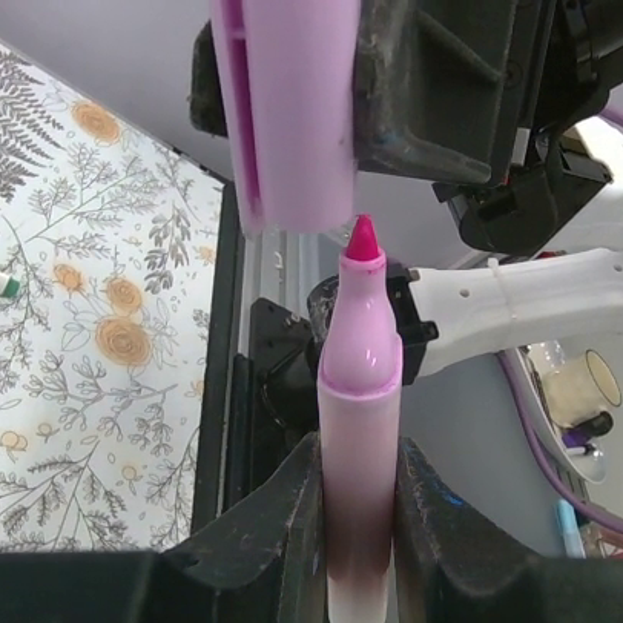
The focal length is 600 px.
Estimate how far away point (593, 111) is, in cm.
24.9
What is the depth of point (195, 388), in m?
0.440
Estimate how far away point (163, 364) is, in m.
0.430
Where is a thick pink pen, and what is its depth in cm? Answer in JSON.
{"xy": [358, 382], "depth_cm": 9.7}
